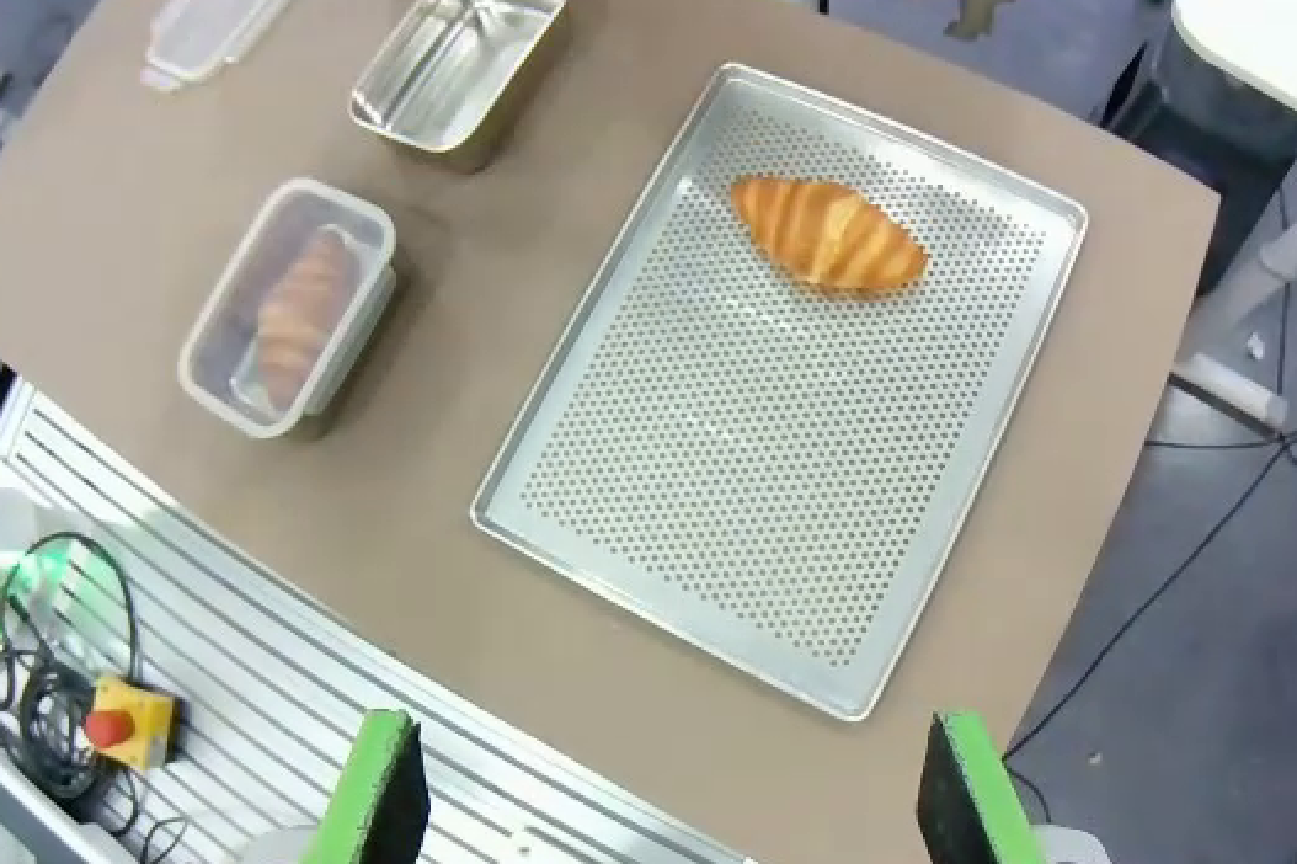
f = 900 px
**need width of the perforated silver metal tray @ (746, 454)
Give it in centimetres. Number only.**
30.8

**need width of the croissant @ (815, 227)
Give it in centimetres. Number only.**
7.2

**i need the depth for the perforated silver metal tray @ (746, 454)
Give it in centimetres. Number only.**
60.8

